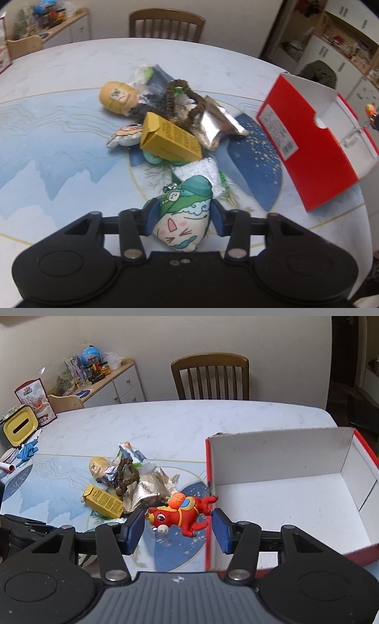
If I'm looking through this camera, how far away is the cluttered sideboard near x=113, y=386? 106.7 cm
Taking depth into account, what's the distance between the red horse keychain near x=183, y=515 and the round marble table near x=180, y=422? 47.5 cm
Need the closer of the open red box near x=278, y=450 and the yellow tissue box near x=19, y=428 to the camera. the open red box
